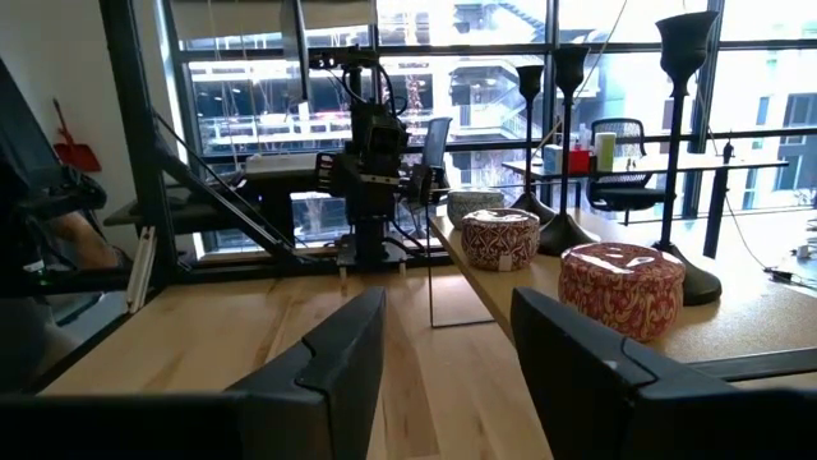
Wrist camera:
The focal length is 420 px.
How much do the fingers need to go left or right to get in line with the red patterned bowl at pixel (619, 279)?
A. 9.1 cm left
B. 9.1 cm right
B.
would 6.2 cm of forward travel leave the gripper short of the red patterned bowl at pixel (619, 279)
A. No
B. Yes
B.
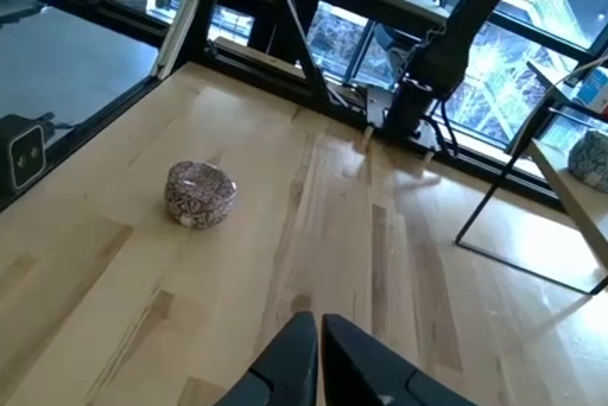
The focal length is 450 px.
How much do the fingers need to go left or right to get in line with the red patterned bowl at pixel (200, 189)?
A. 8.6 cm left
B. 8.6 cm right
A.
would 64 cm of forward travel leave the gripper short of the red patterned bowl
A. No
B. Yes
A.
